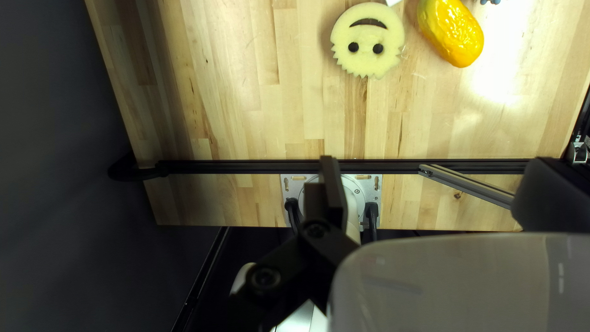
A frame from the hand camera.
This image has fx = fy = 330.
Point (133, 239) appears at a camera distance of 67.1 cm.
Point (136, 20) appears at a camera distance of 51.4 cm.
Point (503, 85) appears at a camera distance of 49.9 cm.
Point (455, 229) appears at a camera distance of 63.3 cm.
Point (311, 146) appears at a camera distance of 58.5 cm.
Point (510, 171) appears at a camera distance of 54.7 cm.
